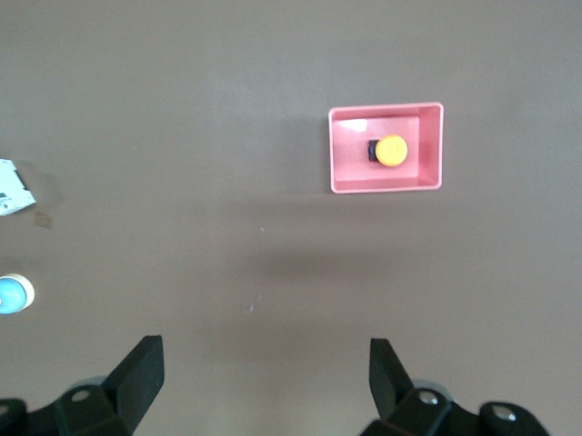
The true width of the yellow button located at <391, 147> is 3.9 cm.
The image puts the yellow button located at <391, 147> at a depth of 44.6 cm.
